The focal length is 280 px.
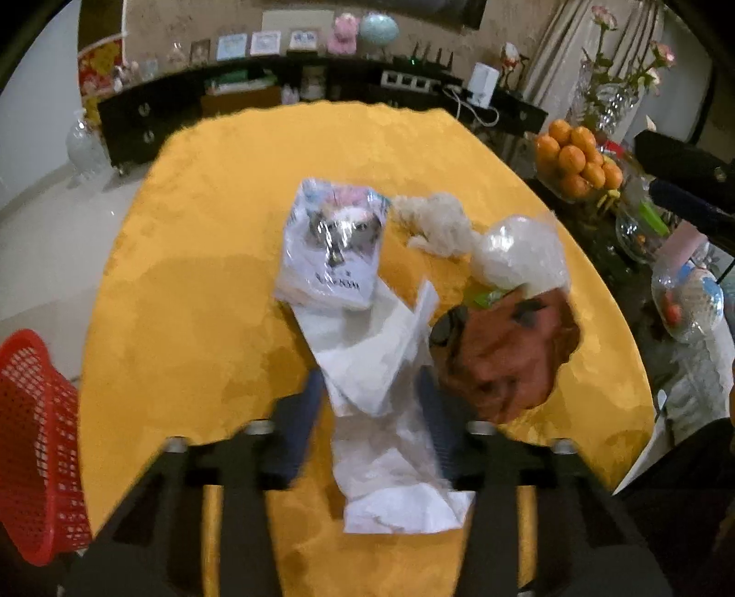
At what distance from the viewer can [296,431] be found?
79 mm

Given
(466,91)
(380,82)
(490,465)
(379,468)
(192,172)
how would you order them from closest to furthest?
1. (490,465)
2. (379,468)
3. (192,172)
4. (380,82)
5. (466,91)

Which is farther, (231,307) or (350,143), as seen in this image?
(350,143)

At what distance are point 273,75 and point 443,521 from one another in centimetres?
146.7

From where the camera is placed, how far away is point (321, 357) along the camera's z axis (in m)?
0.146

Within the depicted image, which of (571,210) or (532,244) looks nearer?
(532,244)

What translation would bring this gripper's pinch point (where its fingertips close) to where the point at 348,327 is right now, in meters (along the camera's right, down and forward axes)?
(-0.010, -0.023, 0.023)

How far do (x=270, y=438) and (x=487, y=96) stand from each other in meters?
1.617

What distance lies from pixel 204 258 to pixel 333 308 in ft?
0.378

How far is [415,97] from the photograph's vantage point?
103.4 cm

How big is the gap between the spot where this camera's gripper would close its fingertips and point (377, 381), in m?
0.008

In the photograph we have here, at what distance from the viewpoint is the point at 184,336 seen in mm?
150

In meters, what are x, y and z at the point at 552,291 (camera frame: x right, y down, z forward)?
(0.095, -0.007, 0.125)

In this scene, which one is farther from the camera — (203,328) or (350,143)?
(350,143)

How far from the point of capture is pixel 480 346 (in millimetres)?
122

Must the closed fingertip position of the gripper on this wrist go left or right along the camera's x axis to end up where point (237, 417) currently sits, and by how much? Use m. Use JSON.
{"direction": "left", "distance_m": 0.069}

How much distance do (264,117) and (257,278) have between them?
0.360m

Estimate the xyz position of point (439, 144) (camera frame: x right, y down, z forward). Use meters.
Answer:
(0.116, -0.261, 0.397)

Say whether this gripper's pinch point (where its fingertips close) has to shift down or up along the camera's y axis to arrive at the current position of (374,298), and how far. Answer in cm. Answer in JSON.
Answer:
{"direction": "up", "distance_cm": 3.9}

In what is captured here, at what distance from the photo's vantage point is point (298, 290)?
13.7 cm

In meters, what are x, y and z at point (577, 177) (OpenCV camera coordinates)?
(0.343, -0.211, 0.337)

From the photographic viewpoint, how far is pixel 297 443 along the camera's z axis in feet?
0.248

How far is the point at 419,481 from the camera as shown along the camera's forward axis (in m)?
0.114

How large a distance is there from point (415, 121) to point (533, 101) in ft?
5.647

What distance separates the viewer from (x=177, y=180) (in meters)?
0.243

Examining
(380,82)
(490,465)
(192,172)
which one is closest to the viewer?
(490,465)

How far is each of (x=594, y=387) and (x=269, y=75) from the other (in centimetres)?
145.7
